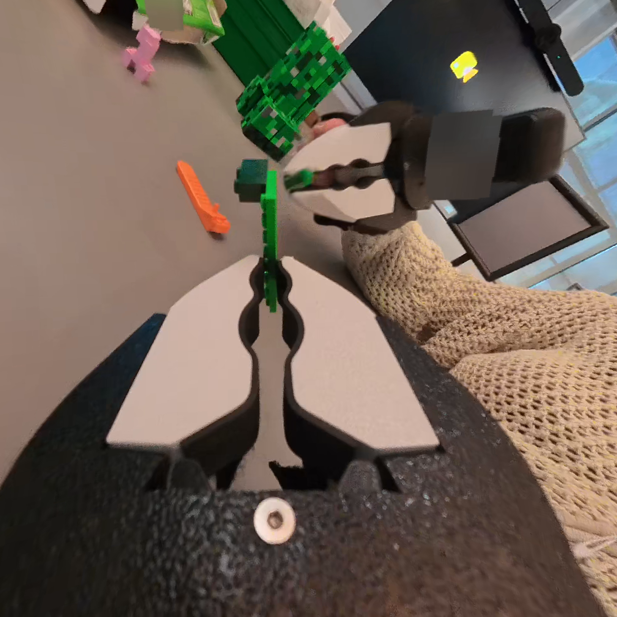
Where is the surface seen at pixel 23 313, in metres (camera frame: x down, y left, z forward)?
(0.002, 0.111, 0.120)

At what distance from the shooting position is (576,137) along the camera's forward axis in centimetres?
275.1

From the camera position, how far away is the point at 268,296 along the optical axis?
0.485 ft

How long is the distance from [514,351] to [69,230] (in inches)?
15.10

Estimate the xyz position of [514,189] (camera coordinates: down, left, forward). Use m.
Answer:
(-0.373, -0.621, 1.105)

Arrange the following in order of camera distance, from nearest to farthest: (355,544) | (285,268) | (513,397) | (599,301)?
(355,544) < (285,268) < (513,397) < (599,301)

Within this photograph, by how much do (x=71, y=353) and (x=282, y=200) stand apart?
32.3 cm

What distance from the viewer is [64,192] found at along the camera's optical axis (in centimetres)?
16.1

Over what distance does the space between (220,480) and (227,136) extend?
0.364m

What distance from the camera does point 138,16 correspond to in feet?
0.917

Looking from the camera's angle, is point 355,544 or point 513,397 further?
point 513,397

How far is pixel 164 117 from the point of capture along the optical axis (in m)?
0.284

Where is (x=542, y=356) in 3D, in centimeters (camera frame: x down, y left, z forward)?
(4.0, -20.4, 33.5)

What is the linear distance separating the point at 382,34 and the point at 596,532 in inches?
114.69

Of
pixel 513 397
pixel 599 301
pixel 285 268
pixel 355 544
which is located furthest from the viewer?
pixel 599 301

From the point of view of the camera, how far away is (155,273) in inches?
7.29

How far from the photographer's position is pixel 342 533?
0.052 metres

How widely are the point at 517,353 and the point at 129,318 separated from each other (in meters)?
0.345

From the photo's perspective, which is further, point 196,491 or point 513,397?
point 513,397

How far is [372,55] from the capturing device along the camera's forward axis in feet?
7.752

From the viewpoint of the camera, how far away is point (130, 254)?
177 millimetres

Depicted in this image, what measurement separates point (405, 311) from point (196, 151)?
0.306 metres
